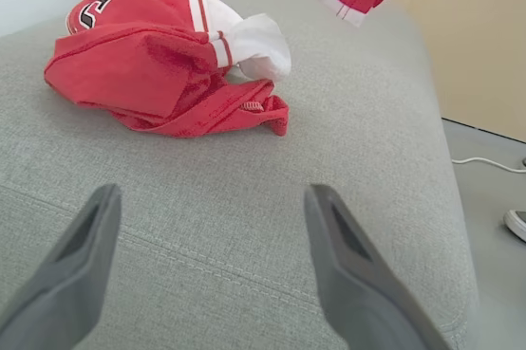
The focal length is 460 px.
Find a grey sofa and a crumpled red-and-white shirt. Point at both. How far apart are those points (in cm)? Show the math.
Grey sofa: at (171, 278), depth ~ 30.7 cm
Crumpled red-and-white shirt: at (158, 68), depth ~ 33.9 cm
Difference in the image plane ~ 15.0 cm
Depth difference = 33.9 - 30.7 = 3.2 cm
Straight-line distance = sqrt(difference in the image plane**2 + depth difference**2) = sqrt(15.0**2 + 3.2**2) = 15.3 cm
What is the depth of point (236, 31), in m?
0.363
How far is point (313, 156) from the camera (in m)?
0.379
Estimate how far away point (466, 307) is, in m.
0.324
